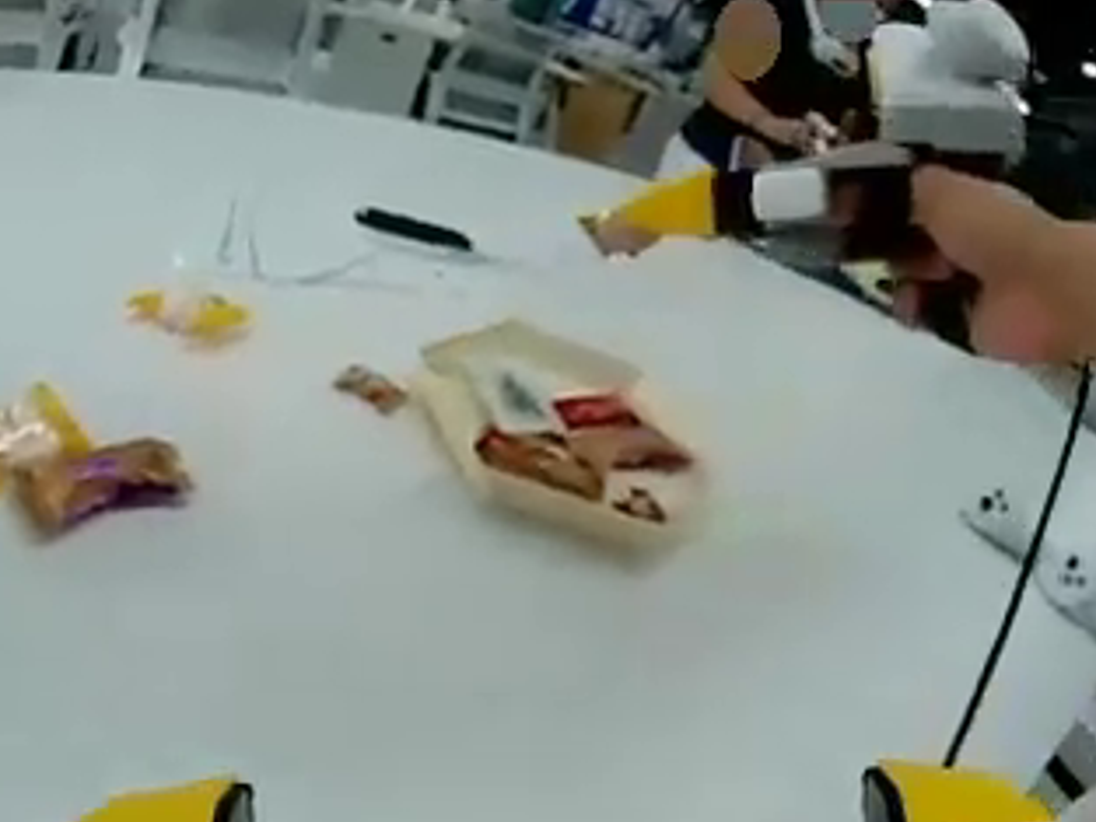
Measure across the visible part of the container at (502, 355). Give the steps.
True span ~ 21.1 cm
Opposite edges: (416, 374), (701, 490)
Span in the image = sqrt((701 - 416)**2 + (490 - 374)**2) = 308 px
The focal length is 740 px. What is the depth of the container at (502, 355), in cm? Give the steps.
Depth = focal length * true span / span in the image = 740 * 21.1 / 308 = 50.7 cm
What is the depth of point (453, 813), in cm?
26.0
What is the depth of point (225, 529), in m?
0.329
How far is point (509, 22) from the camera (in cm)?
290.6
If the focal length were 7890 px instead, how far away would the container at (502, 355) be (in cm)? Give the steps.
Depth = focal length * true span / span in the image = 7890 * 21.1 / 308 = 540.5 cm
